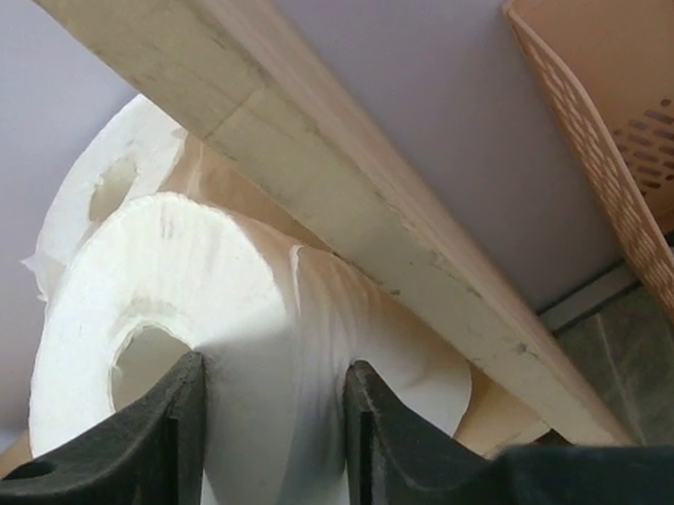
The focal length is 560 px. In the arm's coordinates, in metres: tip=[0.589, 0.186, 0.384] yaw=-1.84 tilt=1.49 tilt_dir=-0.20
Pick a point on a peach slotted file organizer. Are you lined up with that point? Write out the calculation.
Peach slotted file organizer: at (635, 54)
Spot straight below the gripper: (293, 367)
Offset right in the image ≈ 0.114 m
Offset up in the image ≈ 0.235 m
Image right, in the arm's axes = (cos(yaw), sin(yaw)) = (cos(-1.84), sin(-1.84)) = (-0.266, -0.964)
Image up, in the arm's axes = (-sin(yaw), cos(yaw)) = (0.964, -0.266)
Move = offset right × image right + offset up × image up = 0.114 × (-0.266, -0.964) + 0.235 × (0.964, -0.266) = (0.196, -0.172) m
Goal = tip + move = (0.589, 0.186) + (0.196, -0.172) = (0.785, 0.014) m
Distance to move = √(0.196² + (-0.172)²) = 0.261 m
Lined up (within 0.02 m)? 0.261 ≥ 0.02, so no
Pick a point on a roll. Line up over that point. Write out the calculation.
Roll: at (179, 274)
Spot straight below the gripper: (293, 367)
Offset right in the image ≈ -0.017 m
Offset up in the image ≈ 0.023 m
Image right, in the arm's axes = (cos(yaw), sin(yaw)) = (cos(-1.84), sin(-1.84)) = (-0.266, -0.964)
Image up, in the arm's axes = (-sin(yaw), cos(yaw)) = (0.964, -0.266)
Move = offset right × image right + offset up × image up = -0.017 × (-0.266, -0.964) + 0.023 × (0.964, -0.266) = (0.027, 0.010) m
Goal = tip + move = (0.589, 0.186) + (0.027, 0.010) = (0.616, 0.196) m
Distance to move = √(0.027² + 0.010²) = 0.029 m
Lined up to begin with (within 0.02 m)? 0.029 ≥ 0.02, so no
